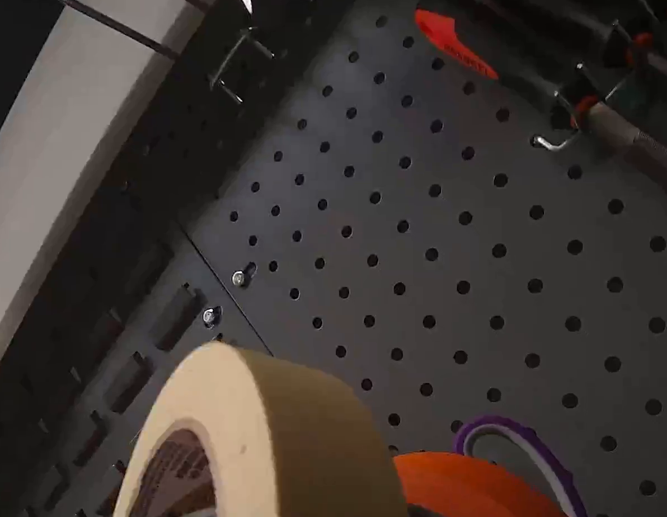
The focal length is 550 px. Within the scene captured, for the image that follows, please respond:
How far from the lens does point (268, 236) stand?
356 mm

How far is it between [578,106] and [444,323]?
119 mm

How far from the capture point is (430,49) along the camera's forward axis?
31.4 centimetres

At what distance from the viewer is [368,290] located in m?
0.31

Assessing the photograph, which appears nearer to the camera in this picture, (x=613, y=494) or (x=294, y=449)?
(x=294, y=449)

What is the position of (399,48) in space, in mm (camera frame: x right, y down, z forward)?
(38, -122, 326)

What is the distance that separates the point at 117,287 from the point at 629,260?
36.2 cm

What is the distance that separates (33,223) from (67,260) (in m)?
0.31

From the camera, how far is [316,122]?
0.35 m

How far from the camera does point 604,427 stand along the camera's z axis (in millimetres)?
235

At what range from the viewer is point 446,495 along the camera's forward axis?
0.460ft

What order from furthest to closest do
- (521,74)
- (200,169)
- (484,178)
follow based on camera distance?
1. (200,169)
2. (484,178)
3. (521,74)

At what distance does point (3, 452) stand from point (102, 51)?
0.50m

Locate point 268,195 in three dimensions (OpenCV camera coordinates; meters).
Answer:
(-0.042, -0.043, 0.361)

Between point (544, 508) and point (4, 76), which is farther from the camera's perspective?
point (4, 76)

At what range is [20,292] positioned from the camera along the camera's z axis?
72.4 centimetres

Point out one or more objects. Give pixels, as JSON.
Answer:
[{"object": "scissors", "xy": [530, 446]}]

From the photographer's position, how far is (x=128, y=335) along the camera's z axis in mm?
416
